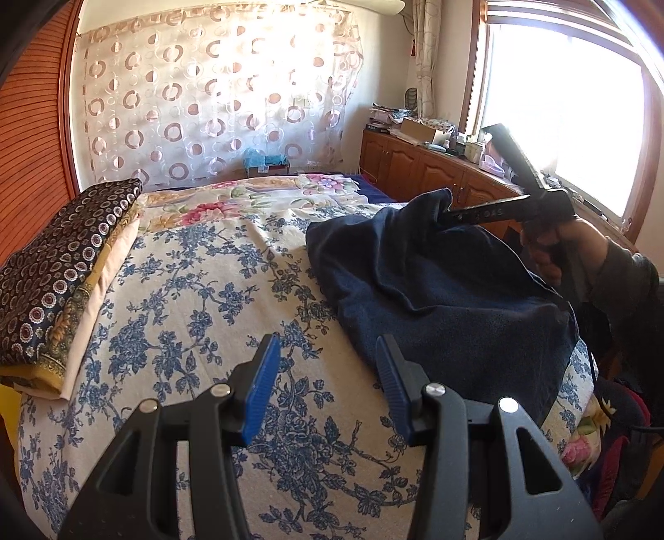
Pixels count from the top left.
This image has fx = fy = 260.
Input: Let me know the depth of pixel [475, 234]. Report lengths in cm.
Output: 27.8 cm
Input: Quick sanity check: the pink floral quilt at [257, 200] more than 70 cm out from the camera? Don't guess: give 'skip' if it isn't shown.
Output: yes
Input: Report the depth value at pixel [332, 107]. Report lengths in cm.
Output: 172.6 cm
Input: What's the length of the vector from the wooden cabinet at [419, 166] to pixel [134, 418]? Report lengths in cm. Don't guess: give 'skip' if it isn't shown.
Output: 182.8 cm
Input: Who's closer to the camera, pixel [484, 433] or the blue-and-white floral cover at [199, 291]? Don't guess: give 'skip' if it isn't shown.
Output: pixel [484, 433]
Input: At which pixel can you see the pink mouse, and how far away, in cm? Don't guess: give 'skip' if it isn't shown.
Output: skip
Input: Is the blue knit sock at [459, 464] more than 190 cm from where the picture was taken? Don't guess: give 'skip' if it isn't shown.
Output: skip
